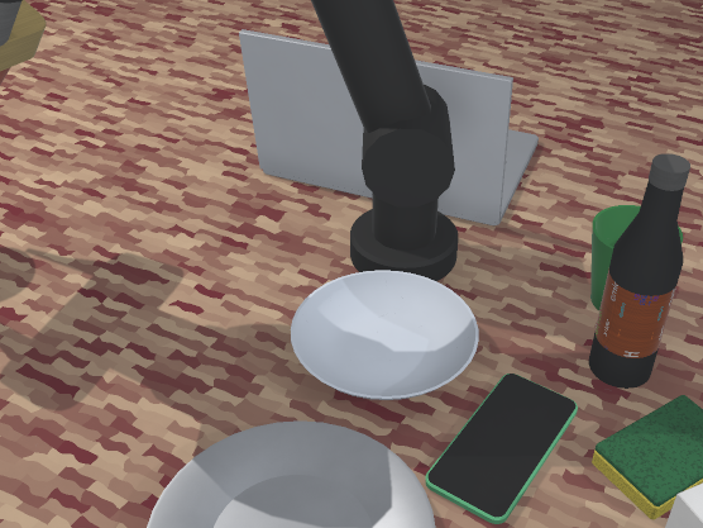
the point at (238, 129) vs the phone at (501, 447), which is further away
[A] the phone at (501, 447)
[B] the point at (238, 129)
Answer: [B]
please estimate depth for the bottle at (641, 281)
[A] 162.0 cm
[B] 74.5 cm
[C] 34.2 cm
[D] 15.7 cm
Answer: [B]
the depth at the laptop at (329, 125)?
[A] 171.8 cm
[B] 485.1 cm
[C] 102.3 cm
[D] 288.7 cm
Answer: [C]
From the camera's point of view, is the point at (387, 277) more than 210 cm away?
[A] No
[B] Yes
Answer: [A]
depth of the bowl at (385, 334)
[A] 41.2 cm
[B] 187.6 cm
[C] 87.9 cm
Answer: [C]
